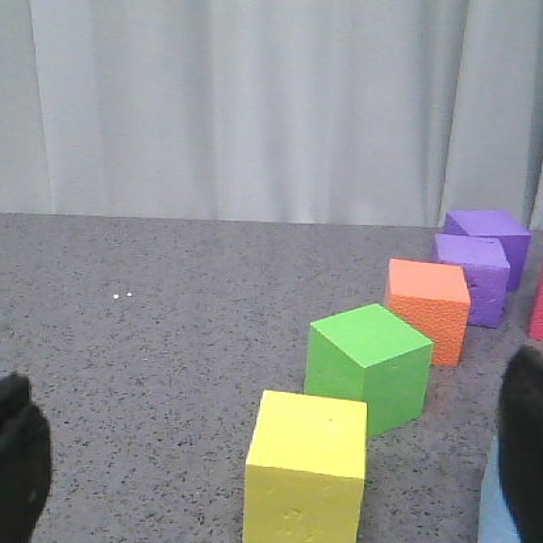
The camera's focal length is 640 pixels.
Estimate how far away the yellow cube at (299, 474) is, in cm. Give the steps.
True size ≈ 5.8 cm
Edge pixels: (246, 468), (362, 483)
Size in pixels = √((362 − 246)² + (483 − 468)²) = 117 px
Depth = focal length × true size ÷ size in pixels = 640 × 5.8 ÷ 117 = 31.7 cm
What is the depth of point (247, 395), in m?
0.467
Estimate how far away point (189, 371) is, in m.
0.487
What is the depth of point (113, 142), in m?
0.705
